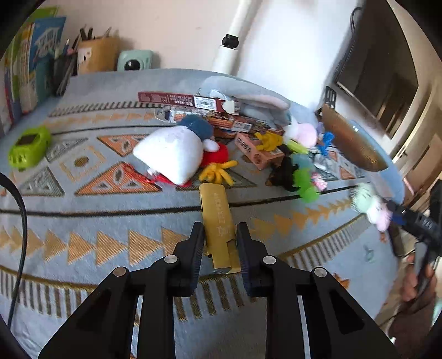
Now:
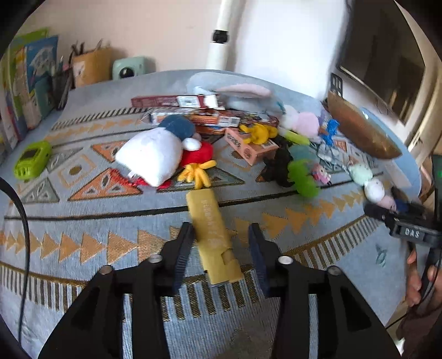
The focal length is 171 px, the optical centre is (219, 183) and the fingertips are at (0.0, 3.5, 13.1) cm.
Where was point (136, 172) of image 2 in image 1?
[156, 168]
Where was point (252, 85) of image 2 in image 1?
[273, 98]
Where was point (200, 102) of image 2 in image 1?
[216, 106]
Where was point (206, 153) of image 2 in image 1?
[224, 155]
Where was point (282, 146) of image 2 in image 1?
[285, 153]
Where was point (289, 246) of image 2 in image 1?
[296, 243]
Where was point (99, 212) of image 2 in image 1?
[114, 209]
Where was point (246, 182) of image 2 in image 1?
[258, 185]
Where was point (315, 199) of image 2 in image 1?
[315, 203]
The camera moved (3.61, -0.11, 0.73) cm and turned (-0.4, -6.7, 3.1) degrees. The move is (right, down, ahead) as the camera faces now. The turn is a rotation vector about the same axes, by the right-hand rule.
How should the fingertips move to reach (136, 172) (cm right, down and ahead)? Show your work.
Same point in image 1: (156, 168)
Lens distortion: too large to triangulate
Depth ≈ 13.9 cm
Right of the camera ≈ -7.4 cm
Down from the camera ≈ -1.0 cm
Offset = (right, down, depth) − fingertips = (-7.4, -1.0, 13.9) − (0.0, 3.5, 13.1) = (-7.4, -4.5, 0.8) cm
Between the fingers? no
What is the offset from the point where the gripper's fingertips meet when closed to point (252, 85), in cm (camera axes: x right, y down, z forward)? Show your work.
Same point in image 1: (273, 98)
Lens distortion: noticeable, but triangulation still works here
With the camera's turn undone = (273, 98) rotated by (0.4, 6.7, -3.1) degrees = (291, 89)
Shift in x = 291 − 252 = 39 px
Pixels from centre = 291 − 219 = 72 px
Depth = (focal length × move right − pixels from centre × move ahead) ÷ shift = (171 × 3.61 − 72 × 0.73) ÷ 39 = (617.31 − 52.56) ÷ 39 = 564.75 ÷ 39 = 14.5 cm
Right of the camera ≈ 3.3 cm
Down from the camera ≈ -9.6 cm
Offset = (right, down, depth) − fingertips = (3.3, -9.6, 14.5) − (0.0, 3.5, 13.1) = (3.3, -13.1, 1.4) cm
Between the fingers? no
